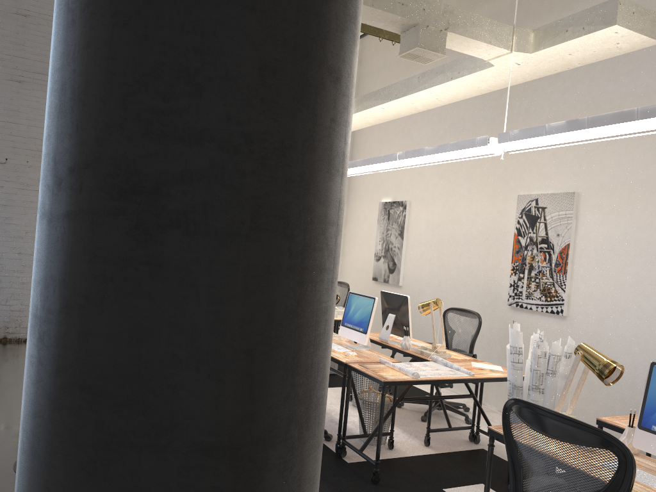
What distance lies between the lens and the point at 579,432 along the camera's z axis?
1.99 metres

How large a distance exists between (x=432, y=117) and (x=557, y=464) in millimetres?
6100

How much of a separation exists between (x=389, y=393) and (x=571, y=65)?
12.8 feet

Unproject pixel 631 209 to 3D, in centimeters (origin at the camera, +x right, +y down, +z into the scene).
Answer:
(262, -39, 491)

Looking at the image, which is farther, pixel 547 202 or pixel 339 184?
pixel 547 202

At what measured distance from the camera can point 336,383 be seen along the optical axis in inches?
263

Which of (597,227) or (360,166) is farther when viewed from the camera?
(360,166)

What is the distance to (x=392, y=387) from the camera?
6.75 meters

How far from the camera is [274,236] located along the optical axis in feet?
2.74

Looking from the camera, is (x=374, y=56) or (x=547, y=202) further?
(x=374, y=56)

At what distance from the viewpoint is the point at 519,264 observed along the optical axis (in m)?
5.94

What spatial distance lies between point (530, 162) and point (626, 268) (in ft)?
5.19

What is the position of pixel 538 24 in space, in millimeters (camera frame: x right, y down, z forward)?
(2229, -2437, 6016)

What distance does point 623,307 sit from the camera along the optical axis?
491cm

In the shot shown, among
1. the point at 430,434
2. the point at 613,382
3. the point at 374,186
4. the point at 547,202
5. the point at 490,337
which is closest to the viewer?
the point at 613,382

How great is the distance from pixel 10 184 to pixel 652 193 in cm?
726

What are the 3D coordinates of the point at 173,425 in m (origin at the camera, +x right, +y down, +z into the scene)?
(-0.22, 0.24, 0.79)

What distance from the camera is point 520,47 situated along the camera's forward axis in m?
4.03

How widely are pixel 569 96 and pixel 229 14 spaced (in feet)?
18.2

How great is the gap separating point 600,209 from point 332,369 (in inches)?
112

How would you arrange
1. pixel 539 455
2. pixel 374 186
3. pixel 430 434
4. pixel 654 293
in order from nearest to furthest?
1. pixel 539 455
2. pixel 654 293
3. pixel 430 434
4. pixel 374 186

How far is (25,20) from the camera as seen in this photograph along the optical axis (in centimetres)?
727

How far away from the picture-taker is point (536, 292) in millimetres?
5717
